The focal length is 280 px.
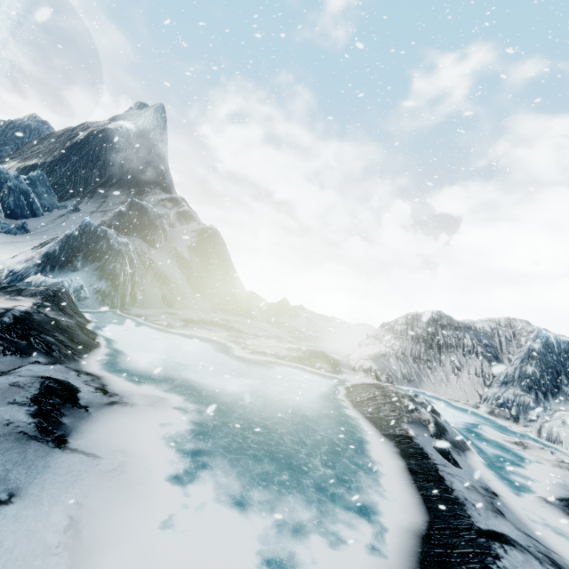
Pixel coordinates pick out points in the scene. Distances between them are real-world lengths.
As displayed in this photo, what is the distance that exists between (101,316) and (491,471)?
1980cm

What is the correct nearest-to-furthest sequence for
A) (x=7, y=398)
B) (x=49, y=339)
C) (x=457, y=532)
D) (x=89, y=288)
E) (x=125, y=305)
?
(x=457, y=532) → (x=7, y=398) → (x=49, y=339) → (x=89, y=288) → (x=125, y=305)

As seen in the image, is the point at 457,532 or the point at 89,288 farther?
the point at 89,288

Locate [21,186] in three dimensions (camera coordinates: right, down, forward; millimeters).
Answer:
(-27920, -10440, 30234)

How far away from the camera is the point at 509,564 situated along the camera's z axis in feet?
12.3

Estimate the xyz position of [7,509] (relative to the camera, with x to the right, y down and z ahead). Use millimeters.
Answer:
(-3209, 2612, 3297)

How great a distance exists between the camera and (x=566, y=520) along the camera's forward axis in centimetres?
602

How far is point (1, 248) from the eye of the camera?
21.6 metres

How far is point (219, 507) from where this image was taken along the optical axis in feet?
14.5

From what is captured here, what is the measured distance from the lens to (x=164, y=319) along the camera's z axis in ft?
63.1

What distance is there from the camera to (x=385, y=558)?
4.00 metres

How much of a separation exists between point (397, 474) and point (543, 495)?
13.0 ft

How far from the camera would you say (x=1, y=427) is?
4391 mm

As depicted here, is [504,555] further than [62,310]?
No

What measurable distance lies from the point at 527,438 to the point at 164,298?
25.4 m

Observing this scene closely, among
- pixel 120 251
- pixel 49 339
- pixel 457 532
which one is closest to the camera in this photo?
pixel 457 532

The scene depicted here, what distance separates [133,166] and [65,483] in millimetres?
49475

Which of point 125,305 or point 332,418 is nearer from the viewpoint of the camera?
point 332,418

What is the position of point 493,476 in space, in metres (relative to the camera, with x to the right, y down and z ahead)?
(5.51, 5.07, 7.49)

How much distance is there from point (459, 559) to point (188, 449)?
4680 millimetres

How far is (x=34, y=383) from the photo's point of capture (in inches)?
230

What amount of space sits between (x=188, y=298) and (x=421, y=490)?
25.0 meters

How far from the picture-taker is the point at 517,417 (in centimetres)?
1369
